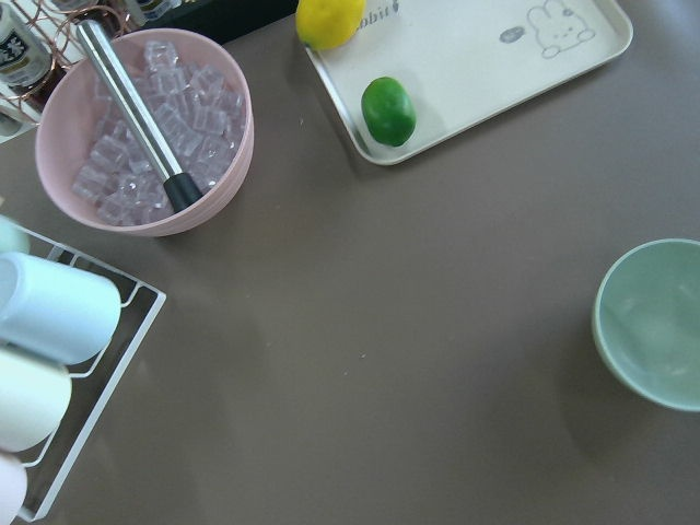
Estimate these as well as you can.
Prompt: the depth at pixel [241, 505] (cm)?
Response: 42.8

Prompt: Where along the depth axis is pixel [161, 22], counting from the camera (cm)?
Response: 52.8

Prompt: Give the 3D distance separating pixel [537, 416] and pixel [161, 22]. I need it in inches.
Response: 20.9

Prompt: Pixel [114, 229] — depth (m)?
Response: 0.431

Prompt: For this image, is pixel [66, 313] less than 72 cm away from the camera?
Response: yes

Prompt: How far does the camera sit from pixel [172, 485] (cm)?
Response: 43.6

